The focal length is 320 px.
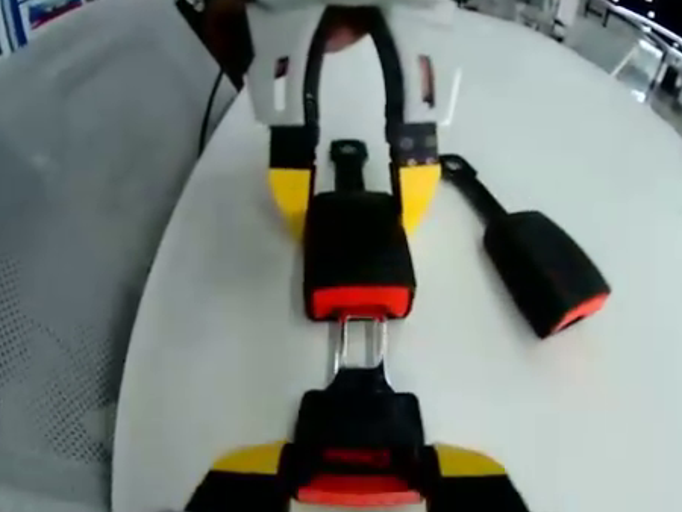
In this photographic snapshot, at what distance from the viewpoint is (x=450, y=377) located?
0.13 meters

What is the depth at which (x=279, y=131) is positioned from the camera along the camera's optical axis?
0.14 metres

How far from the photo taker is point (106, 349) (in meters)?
0.15

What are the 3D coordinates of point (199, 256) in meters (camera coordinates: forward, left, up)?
(0.179, 0.084, 0.002)

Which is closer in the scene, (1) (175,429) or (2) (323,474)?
(2) (323,474)

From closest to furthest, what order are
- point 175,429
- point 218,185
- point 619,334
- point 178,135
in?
point 175,429 < point 619,334 < point 218,185 < point 178,135

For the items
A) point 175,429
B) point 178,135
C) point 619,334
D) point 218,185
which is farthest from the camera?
point 178,135

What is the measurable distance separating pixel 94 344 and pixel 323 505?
158 mm

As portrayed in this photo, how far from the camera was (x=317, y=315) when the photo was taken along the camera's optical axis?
14.4 centimetres

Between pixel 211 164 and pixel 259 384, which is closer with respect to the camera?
pixel 259 384

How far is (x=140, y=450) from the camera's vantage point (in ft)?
0.36

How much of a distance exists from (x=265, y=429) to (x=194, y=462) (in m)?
0.04

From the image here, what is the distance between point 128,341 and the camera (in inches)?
6.69

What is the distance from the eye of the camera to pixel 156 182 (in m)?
0.23

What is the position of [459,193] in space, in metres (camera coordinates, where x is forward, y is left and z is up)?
(0.212, -0.082, 0.046)

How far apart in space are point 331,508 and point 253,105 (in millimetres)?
178

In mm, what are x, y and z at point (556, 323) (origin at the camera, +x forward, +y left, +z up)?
(127, -104, -29)

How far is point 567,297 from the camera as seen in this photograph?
126 millimetres

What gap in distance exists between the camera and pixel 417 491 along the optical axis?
0.285 feet

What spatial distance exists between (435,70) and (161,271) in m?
0.18

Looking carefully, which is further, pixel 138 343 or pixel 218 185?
pixel 218 185

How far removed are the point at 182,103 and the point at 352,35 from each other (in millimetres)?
214

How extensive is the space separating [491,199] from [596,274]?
86 mm
